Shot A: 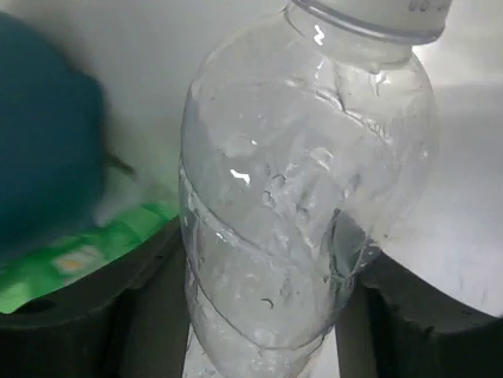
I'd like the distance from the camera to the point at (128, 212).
0.338 m
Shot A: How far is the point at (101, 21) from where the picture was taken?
0.334 m
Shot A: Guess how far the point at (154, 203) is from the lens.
0.356 m
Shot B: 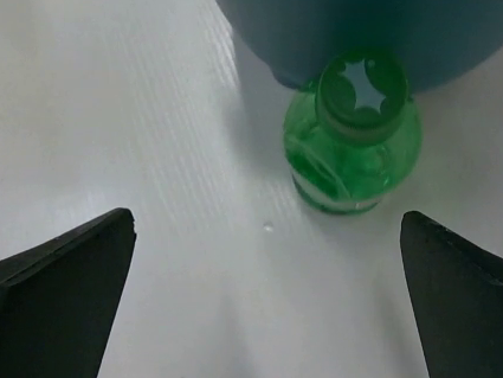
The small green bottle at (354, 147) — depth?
0.185 m
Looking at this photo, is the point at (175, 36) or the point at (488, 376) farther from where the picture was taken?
the point at (175, 36)
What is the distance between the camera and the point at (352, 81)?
0.152 m
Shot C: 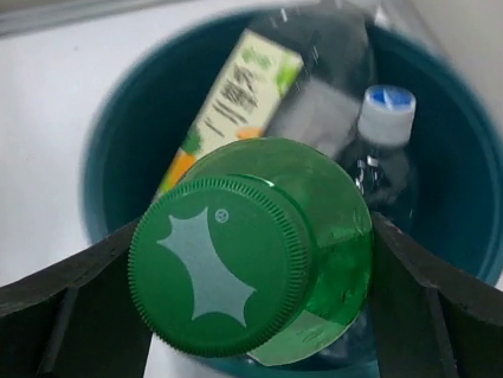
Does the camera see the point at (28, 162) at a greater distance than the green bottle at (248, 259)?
yes
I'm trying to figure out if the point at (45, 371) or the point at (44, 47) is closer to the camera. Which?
the point at (45, 371)
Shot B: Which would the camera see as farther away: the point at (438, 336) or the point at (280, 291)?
the point at (280, 291)
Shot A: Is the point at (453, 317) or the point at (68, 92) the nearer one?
the point at (453, 317)
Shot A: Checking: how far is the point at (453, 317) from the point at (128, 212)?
0.295 m
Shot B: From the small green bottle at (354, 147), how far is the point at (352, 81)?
0.039 m
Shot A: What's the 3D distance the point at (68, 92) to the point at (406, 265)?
0.234 m
